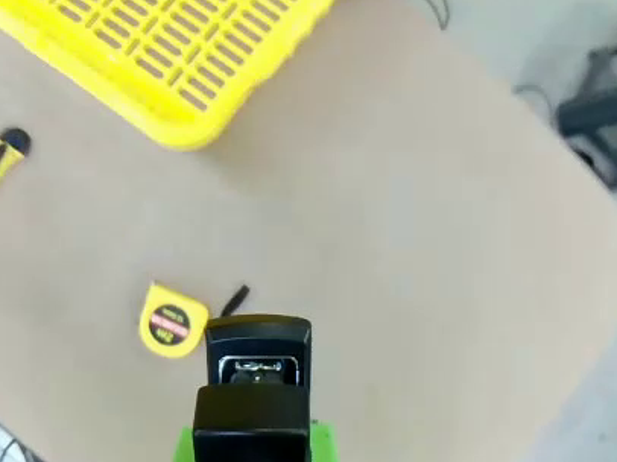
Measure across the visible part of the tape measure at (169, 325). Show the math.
Physical size ≈ 6.0 cm
Opposite edges: (157, 354), (182, 295)
Apparent size = √((182 - 157)² + (354 - 295)²) = 64 px
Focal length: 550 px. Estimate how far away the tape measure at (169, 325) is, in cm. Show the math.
Distance from the camera = focal length × physical size / apparent size = 550 × 6.0 / 64 = 51.6 cm
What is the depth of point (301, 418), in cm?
11.5
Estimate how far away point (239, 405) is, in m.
0.118
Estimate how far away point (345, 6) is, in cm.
48.4
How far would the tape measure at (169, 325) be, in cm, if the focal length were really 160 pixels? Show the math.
Distance from the camera = focal length × physical size / apparent size = 160 × 6.0 / 64 = 15.0 cm
